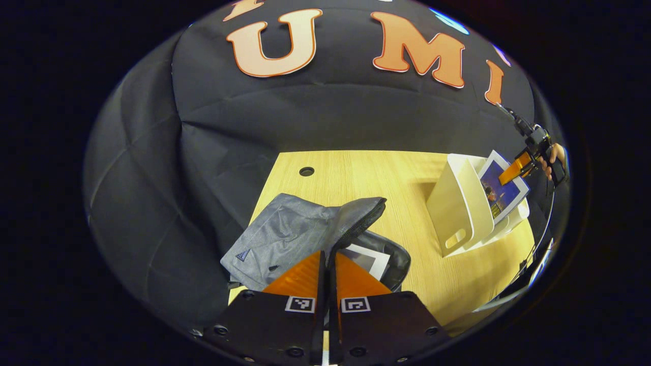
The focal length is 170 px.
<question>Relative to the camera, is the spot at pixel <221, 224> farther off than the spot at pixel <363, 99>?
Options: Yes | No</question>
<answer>Yes</answer>
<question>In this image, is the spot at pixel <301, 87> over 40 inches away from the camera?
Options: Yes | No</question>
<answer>No</answer>
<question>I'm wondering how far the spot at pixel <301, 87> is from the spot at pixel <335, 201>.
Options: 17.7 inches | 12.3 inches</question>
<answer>17.7 inches</answer>
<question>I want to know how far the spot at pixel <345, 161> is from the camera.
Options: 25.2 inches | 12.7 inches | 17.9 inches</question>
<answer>25.2 inches</answer>
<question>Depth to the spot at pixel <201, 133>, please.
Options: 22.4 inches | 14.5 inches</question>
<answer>22.4 inches</answer>
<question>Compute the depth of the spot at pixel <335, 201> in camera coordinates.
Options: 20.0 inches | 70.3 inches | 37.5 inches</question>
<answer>20.0 inches</answer>
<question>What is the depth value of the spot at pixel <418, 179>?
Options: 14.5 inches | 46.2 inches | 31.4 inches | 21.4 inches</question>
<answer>21.4 inches</answer>
